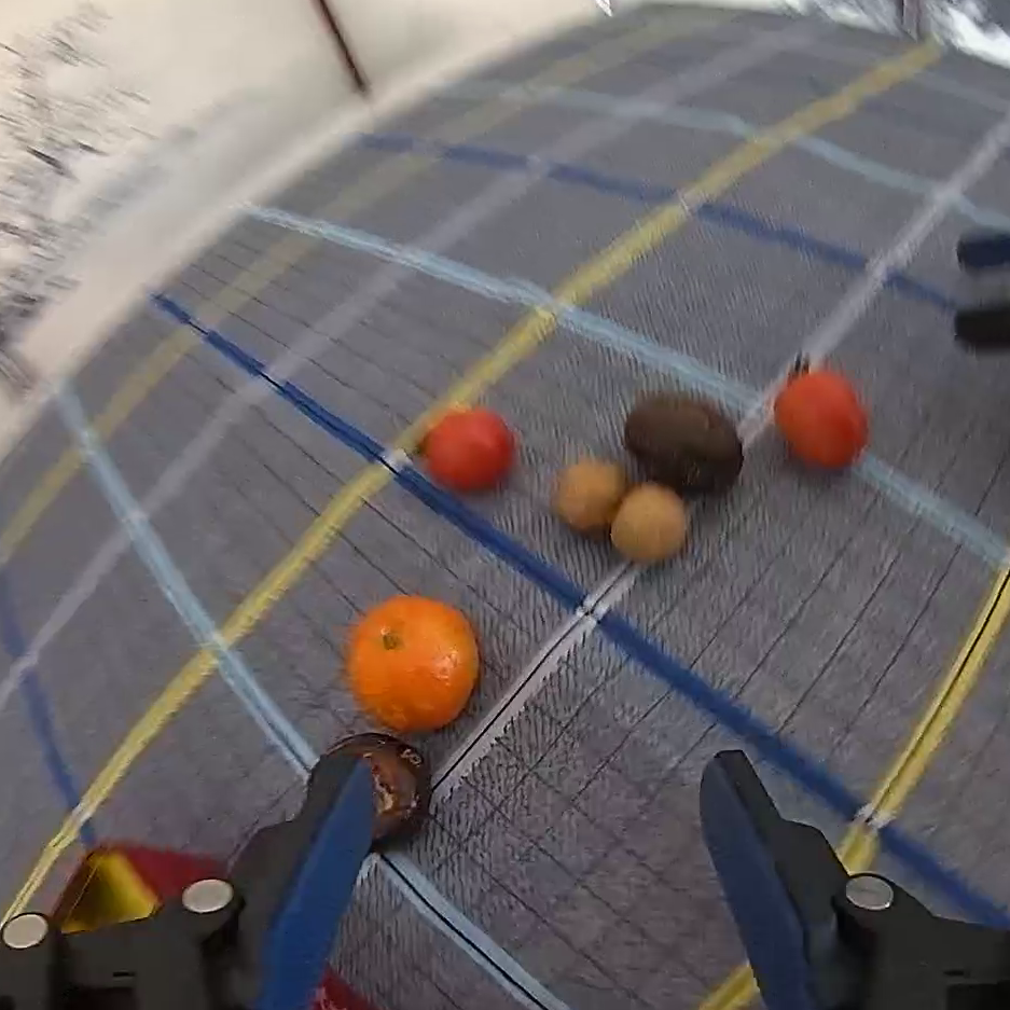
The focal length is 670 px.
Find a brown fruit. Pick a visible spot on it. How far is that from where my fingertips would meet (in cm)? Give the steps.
Where the fingertips would meet: pixel (539, 767), depth ≈ 13.1 cm
Brown fruit: pixel (649, 529), depth ≈ 20.1 cm
Forward = object depth − fingertip depth = 20.1 − 13.1 = 7.0 cm
Right of the fingertips ≈ 3.3 cm
Down from the fingertips ≈ -5.4 cm
Total distance = √(forward² + right² + down²) = √(7.0² + 3.3² + (-5.4)²) = 9.4 cm
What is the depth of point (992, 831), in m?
0.15
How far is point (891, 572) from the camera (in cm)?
19.5
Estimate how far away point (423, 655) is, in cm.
18.7
